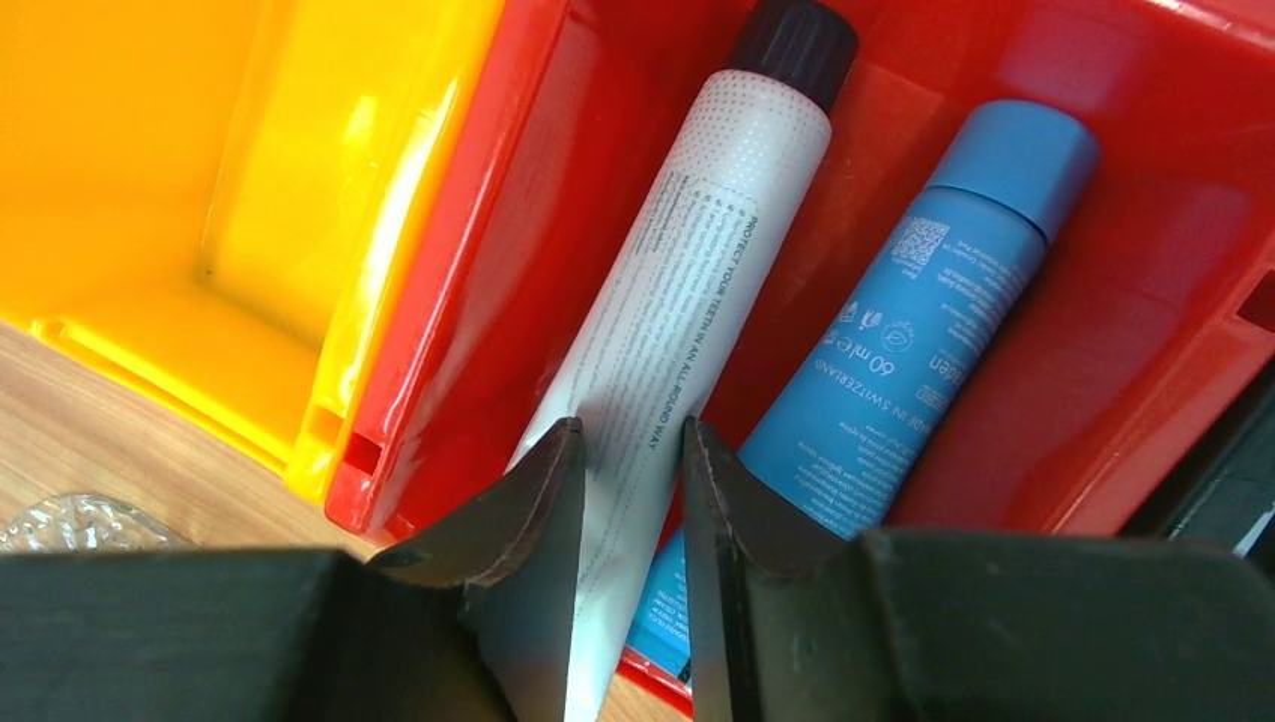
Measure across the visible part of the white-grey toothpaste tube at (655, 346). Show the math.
Physical span ≈ 3.2 cm
Endpoints: (586, 319), (719, 372)
Span in pixels = sqrt((719 - 586)^2 + (372 - 319)^2) = 143 px
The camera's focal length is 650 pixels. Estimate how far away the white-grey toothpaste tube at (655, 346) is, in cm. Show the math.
Distance = focal length * physical span / span in pixels = 650 * 3.2 / 143 = 14.5 cm
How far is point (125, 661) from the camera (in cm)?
3.1
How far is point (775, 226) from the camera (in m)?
0.137
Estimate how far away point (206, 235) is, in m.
0.206
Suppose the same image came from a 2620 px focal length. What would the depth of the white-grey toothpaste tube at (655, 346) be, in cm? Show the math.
Distance = focal length * physical span / span in pixels = 2620 * 3.2 / 143 = 58.6 cm
